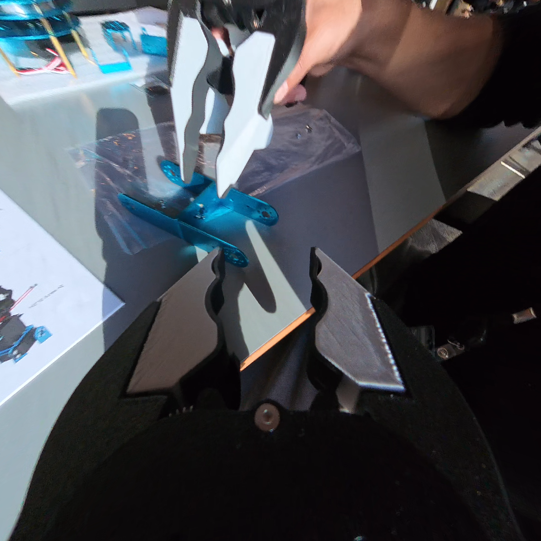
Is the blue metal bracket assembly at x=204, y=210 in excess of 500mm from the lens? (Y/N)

N.

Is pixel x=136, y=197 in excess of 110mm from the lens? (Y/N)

Y.

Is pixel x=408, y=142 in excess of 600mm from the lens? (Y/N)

N.

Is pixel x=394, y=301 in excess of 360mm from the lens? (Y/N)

N.

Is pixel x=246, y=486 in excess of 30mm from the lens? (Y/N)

Y.

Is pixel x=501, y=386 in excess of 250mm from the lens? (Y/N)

N.

